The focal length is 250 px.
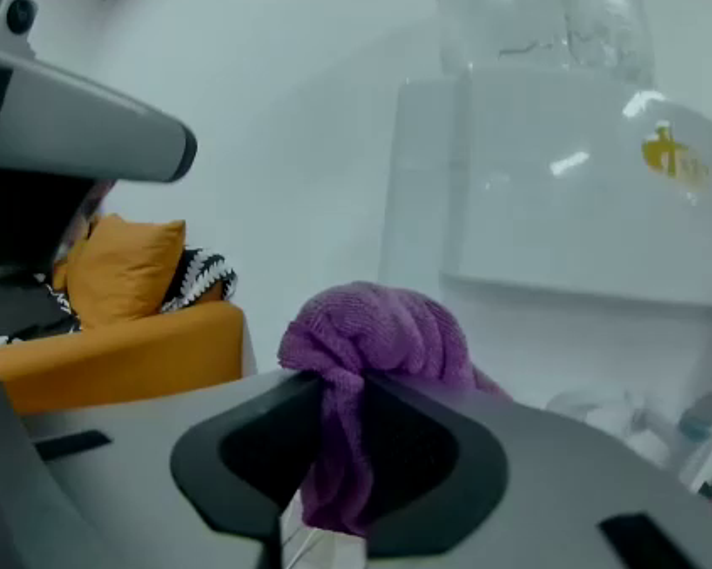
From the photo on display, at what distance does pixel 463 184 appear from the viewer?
397 mm

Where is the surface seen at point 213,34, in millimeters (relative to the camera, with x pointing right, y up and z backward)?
(-497, 829, -548)

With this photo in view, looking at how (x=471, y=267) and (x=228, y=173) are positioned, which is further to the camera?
(x=228, y=173)

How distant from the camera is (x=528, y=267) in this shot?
373 millimetres

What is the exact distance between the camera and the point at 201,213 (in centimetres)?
62.9

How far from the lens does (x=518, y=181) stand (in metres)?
0.357

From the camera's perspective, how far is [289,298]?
22.70 inches

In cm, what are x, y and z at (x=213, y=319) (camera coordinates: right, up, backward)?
(-31.6, -8.6, -53.2)

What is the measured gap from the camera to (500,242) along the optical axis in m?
0.385

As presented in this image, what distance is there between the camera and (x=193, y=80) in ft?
1.940

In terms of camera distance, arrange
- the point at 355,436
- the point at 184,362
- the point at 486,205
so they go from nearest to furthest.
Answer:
1. the point at 355,436
2. the point at 486,205
3. the point at 184,362

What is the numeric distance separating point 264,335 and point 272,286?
0.129 m

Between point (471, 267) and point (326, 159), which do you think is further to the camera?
point (326, 159)

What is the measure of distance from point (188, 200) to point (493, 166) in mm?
781

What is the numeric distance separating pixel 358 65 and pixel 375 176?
27.6cm

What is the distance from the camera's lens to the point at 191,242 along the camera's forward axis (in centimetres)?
65.2

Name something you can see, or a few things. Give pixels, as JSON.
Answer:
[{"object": "cloth", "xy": [368, 352]}, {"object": "dispenser", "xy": [586, 193]}]

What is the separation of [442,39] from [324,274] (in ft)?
1.881
